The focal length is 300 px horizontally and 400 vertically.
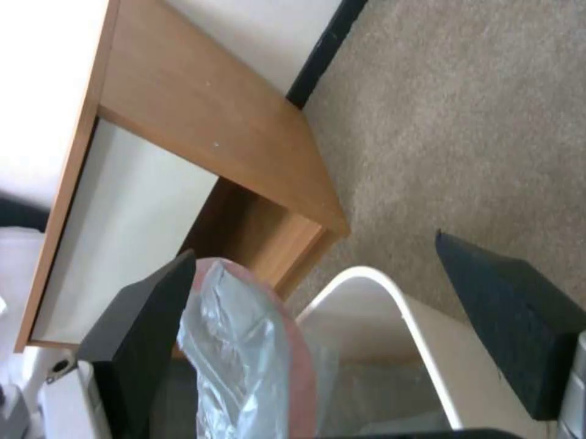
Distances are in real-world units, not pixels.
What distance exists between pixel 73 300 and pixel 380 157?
0.552 meters

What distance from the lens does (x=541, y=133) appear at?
395mm

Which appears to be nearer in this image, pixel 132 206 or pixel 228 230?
pixel 132 206

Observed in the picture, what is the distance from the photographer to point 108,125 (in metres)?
0.326

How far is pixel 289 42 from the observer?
68.7cm

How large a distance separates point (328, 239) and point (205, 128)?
0.289m

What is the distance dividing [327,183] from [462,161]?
0.846ft

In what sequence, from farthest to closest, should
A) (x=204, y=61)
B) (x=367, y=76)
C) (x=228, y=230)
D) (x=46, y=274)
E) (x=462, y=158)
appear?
(x=228, y=230), (x=367, y=76), (x=204, y=61), (x=462, y=158), (x=46, y=274)

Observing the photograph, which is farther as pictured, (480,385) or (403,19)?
(403,19)

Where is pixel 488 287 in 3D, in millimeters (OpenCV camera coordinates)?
(62, 17, 94)

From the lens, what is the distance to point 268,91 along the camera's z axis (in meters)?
0.694

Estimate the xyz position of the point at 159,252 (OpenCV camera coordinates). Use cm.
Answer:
(-20.6, 4.1, 45.3)

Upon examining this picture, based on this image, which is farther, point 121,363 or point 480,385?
point 480,385

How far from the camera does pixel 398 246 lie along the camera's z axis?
1.683 ft

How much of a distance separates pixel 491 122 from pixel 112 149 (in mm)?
517

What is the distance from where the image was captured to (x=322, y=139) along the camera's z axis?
0.708m

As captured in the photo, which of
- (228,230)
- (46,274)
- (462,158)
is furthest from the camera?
(228,230)

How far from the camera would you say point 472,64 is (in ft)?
1.573

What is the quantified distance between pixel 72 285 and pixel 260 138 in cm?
33.9

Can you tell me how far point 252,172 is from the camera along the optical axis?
45.2cm

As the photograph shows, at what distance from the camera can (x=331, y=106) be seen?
70.5 centimetres

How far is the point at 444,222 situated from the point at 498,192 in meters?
0.078

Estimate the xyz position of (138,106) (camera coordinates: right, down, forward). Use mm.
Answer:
(-186, -99, 353)
